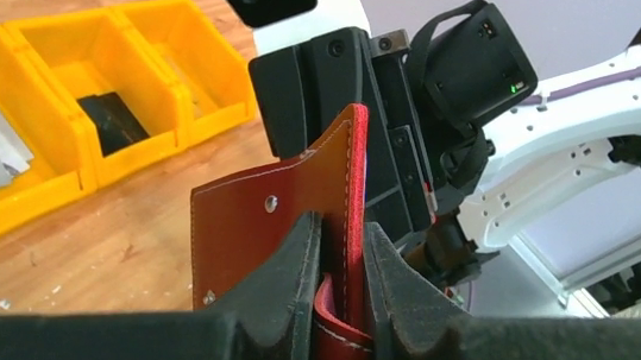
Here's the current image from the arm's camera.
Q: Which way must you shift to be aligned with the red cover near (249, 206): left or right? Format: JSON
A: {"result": "left"}
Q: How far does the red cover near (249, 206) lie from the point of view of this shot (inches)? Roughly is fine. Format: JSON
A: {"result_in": 8}
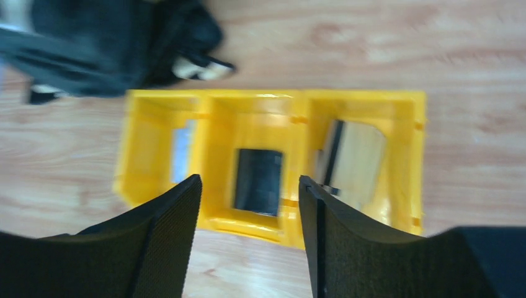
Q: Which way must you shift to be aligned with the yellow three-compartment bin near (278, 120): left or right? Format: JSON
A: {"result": "right"}
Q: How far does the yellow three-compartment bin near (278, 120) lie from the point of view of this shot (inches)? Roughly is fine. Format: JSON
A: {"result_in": 15}
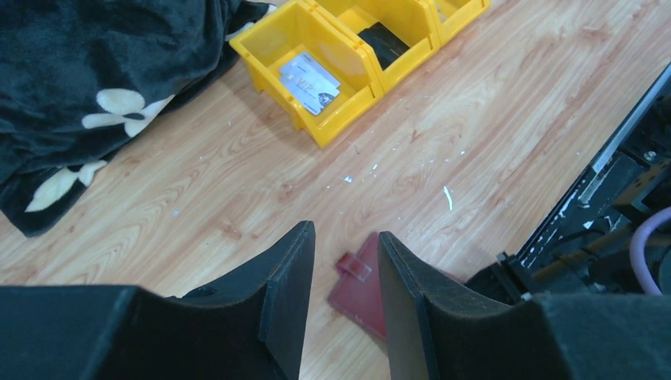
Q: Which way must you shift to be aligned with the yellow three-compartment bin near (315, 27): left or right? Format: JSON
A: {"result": "left"}
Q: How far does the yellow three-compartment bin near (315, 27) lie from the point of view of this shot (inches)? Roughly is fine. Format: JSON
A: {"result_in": 19}
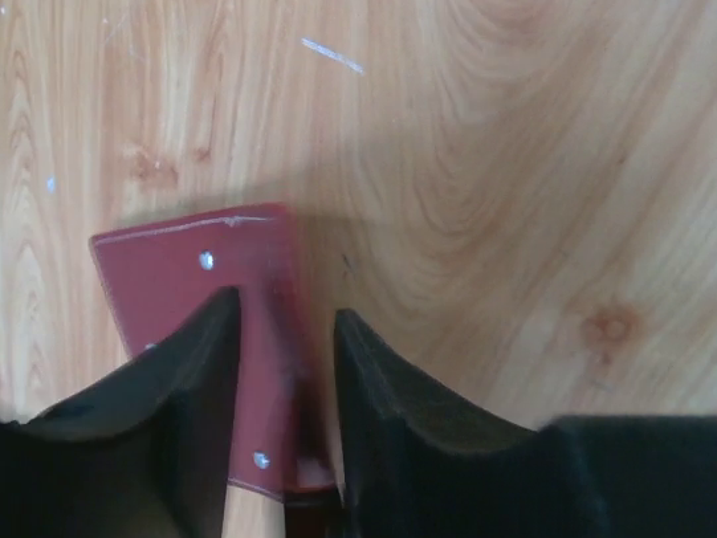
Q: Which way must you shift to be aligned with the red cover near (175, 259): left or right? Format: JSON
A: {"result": "left"}
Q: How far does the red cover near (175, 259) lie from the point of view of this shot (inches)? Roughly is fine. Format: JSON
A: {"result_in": 8}
